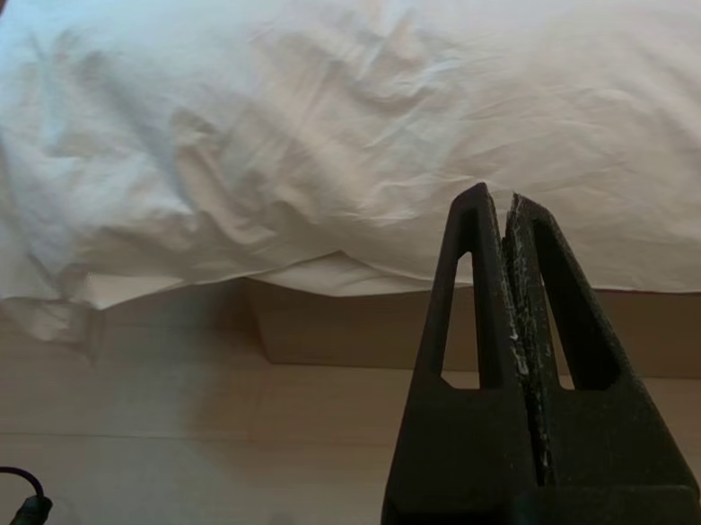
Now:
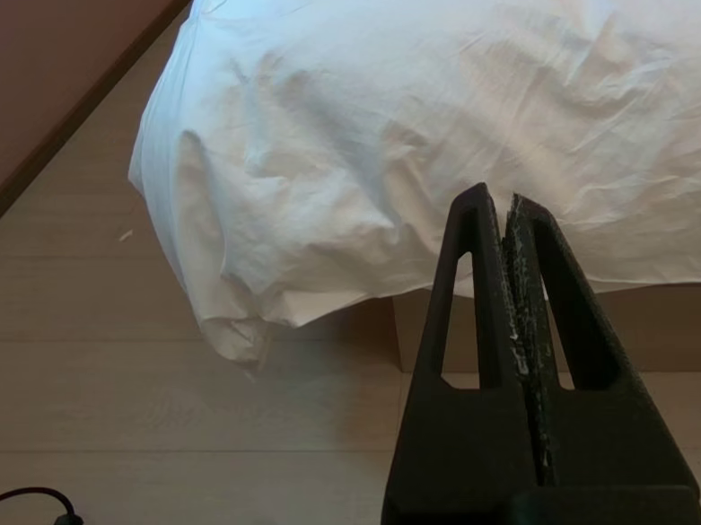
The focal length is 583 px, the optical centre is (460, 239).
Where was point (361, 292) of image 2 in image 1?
[176, 278]
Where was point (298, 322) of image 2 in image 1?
[100, 305]
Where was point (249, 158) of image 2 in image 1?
[45, 137]
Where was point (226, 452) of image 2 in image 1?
[75, 436]
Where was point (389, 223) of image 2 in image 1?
[187, 210]
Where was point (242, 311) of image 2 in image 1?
[54, 292]
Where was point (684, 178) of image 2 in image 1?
[476, 178]
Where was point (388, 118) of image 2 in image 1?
[177, 104]
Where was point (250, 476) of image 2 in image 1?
[95, 460]
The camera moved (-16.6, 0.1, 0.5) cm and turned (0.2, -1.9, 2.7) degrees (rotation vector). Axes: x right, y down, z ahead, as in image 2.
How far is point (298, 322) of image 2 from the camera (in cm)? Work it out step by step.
Same point in image 1: (100, 305)
Lens distortion: small
Corrected for the turn = (100, 305) rotated by (-0.2, 1.9, -2.7) degrees = (129, 322)
Parallax in x = 129 - 298 = -169 px
Pixels from centre = 129 - 460 = -331 px
Depth = (focal length * move right - pixels from centre * move ahead) / parallax = (583 * (-16.6) - (-331) * 0.5) / (-169) = (-9677.8 - (-165.5)) / (-169) = -9512.3 / (-169) = 56.3 cm
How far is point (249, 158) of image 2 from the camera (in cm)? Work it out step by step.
Same point in image 1: (45, 137)
Lens distortion: small
Corrected for the turn = (45, 137) rotated by (-0.2, 1.9, -2.7) degrees = (70, 160)
Parallax in x = 70 - 249 = -179 px
Pixels from centre = 70 - 460 = -390 px
Depth = (focal length * move right - pixels from centre * move ahead) / parallax = (583 * (-16.6) - (-390) * 0.5) / (-179) = (-9677.8 - (-195)) / (-179) = -9482.8 / (-179) = 53.0 cm
